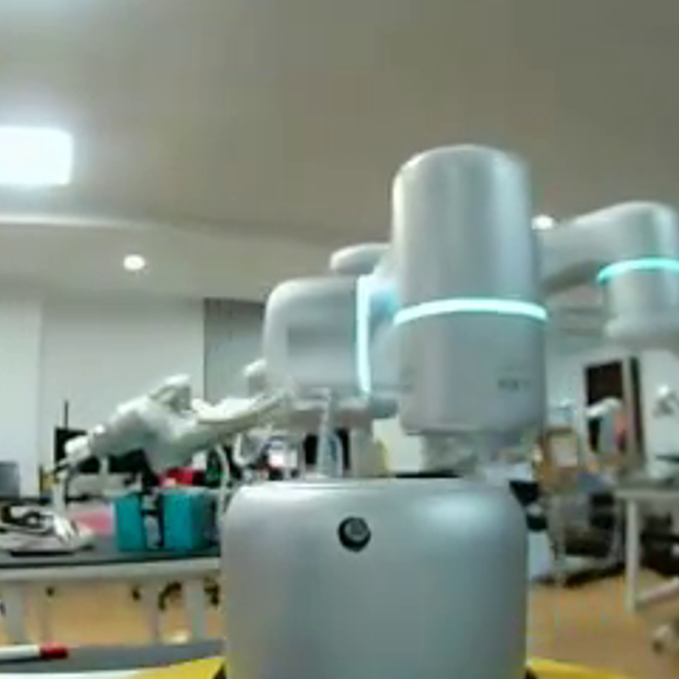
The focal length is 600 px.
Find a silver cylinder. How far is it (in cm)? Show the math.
Location: (471, 318)
Endpoints: (400, 291), (538, 291)
Apparent span = 538 − 400 = 138 px
Physical span ≈ 8.7 cm
Depth = focal length × physical span / apparent span = 600 × 8.7 / 138 = 37.8 cm
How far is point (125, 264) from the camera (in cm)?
425.4
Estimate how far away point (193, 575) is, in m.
1.446
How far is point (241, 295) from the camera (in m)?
5.186
